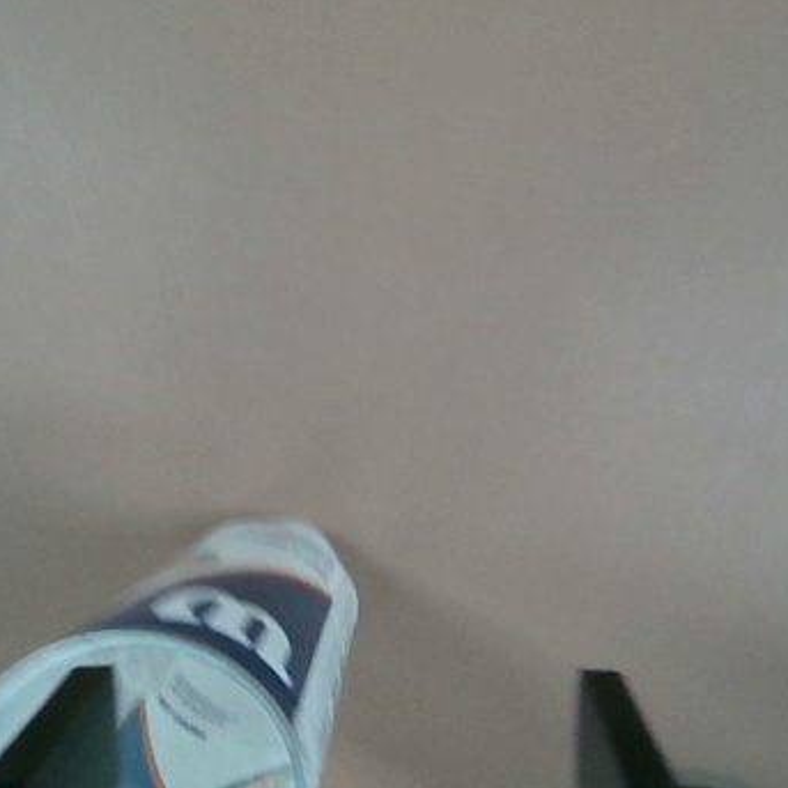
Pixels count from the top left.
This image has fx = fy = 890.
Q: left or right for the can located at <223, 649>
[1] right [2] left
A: 2
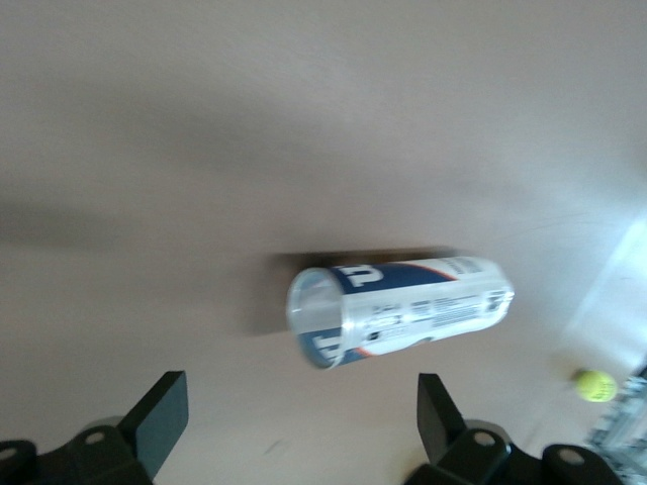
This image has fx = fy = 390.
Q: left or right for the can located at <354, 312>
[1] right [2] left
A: 1
